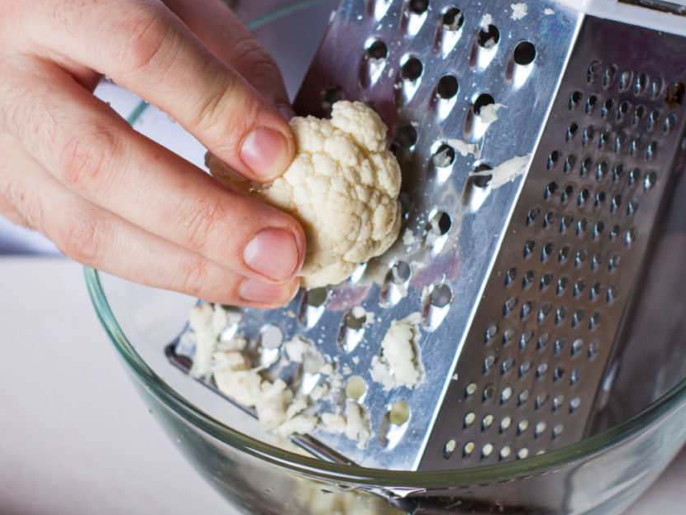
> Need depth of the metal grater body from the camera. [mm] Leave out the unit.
311
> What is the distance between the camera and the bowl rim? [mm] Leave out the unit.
287
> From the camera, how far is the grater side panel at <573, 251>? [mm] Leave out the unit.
333
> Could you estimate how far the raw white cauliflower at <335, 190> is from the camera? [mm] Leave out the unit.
310
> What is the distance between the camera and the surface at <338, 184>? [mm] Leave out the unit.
311
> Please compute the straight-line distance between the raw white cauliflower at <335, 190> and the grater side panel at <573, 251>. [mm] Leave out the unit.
74
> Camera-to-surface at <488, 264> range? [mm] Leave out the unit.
308
